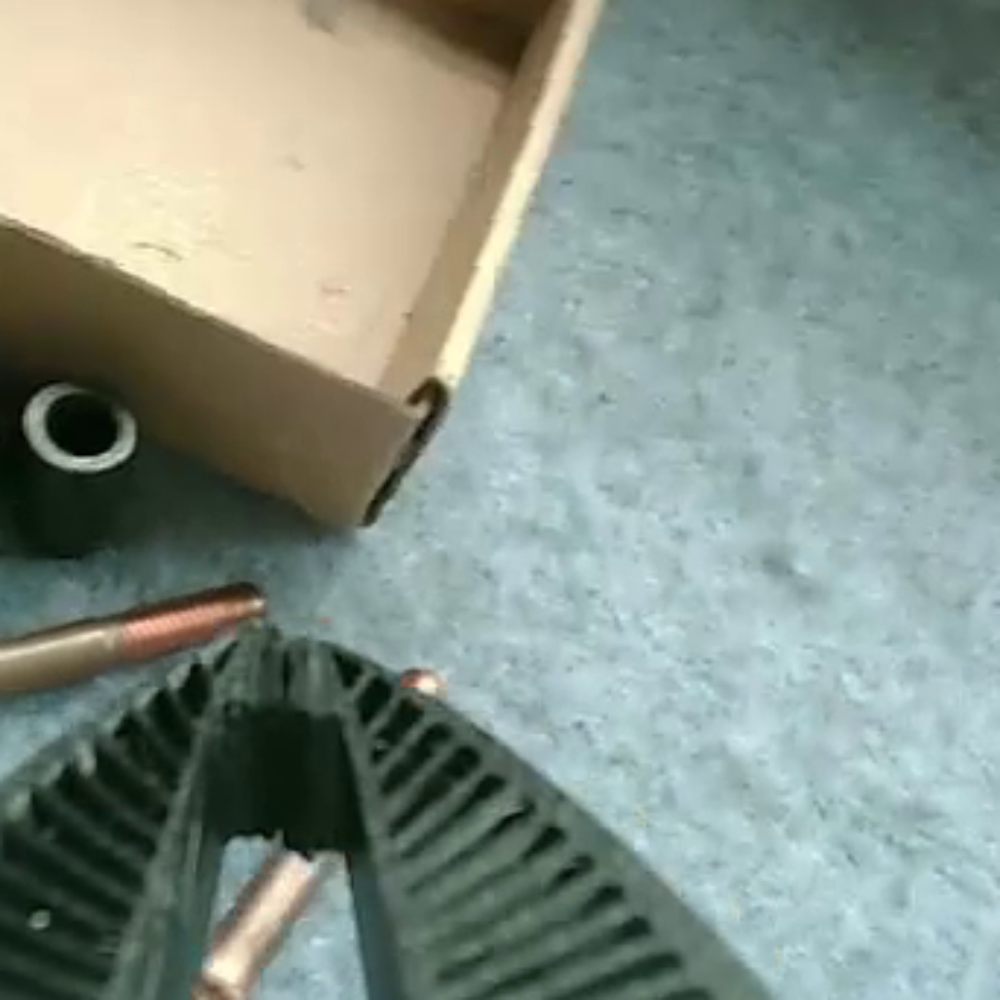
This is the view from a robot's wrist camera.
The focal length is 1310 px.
[request] What's the actual width across the matte black cylindrical sleeve at pixel (77, 434) (centimetres)?
[reply] 1.8 centimetres
[request] So how far away from us is the matte black cylindrical sleeve at pixel (77, 434) in this picture (centimetres)?
[reply] 22.2 centimetres
[request] Range to the cardboard box (centimetres)?
[reply] 29.2 centimetres
